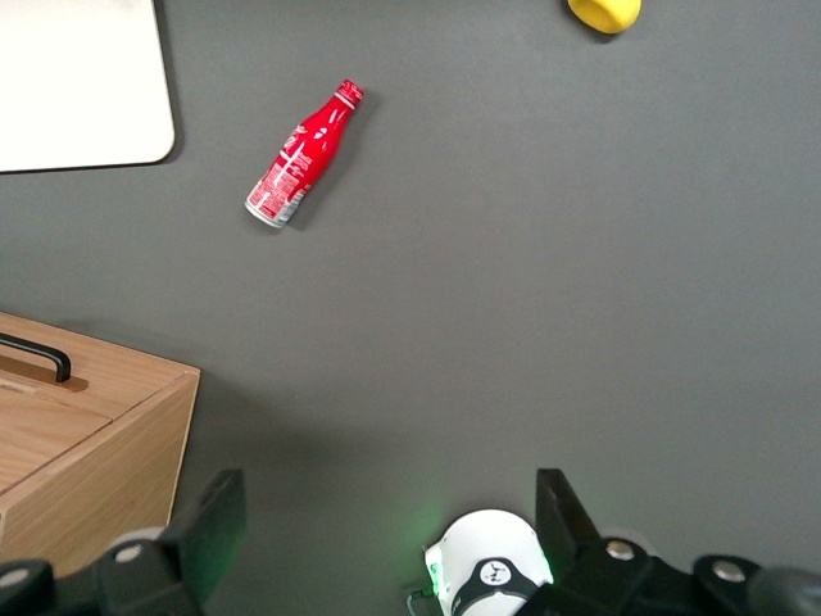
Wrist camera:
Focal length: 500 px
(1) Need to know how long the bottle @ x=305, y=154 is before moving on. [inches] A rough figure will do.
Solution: The overall length of the bottle @ x=305, y=154 works out to 8 inches.
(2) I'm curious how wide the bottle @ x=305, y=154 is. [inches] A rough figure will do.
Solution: The width of the bottle @ x=305, y=154 is 2 inches.
